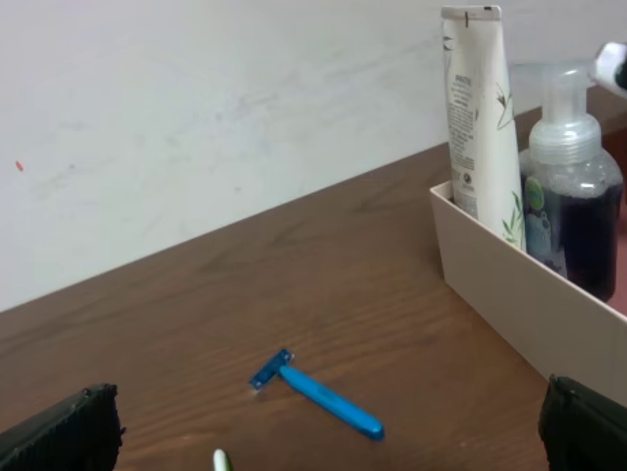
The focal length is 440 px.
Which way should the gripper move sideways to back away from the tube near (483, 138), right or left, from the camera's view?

Left

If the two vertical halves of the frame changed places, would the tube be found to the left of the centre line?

Yes

